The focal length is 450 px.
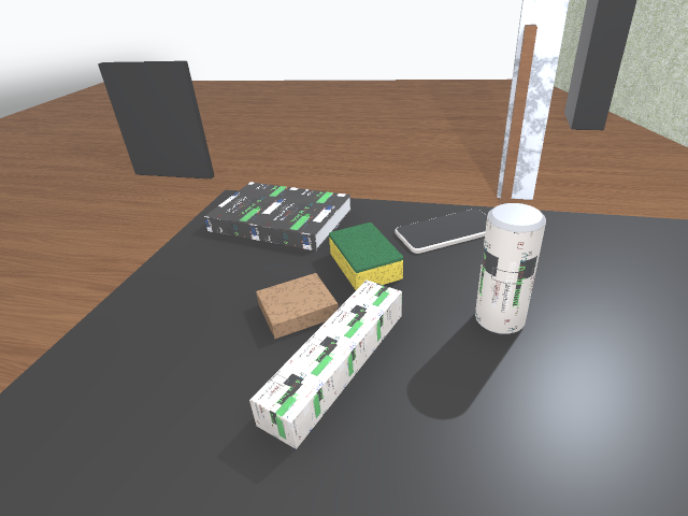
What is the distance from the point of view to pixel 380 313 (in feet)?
1.553

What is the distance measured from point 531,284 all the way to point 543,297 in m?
0.093

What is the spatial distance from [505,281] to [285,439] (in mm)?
254

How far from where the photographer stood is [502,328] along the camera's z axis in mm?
479

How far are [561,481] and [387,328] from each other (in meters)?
0.211

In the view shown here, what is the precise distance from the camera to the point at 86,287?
1983 millimetres

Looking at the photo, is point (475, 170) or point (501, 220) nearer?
point (501, 220)

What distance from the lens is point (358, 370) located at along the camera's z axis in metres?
0.458

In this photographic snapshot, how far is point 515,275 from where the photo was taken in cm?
44.1

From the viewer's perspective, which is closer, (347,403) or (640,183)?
(347,403)

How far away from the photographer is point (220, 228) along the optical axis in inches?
27.78

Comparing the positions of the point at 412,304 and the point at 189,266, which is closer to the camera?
the point at 412,304

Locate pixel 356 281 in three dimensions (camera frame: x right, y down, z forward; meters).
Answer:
(0.015, 0.028, 0.555)

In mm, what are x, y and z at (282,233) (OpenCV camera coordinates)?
(-90, -35, 660)

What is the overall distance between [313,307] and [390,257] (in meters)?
0.119

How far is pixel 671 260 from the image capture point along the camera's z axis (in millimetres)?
578

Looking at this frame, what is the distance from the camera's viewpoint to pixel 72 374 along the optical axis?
1.575 feet
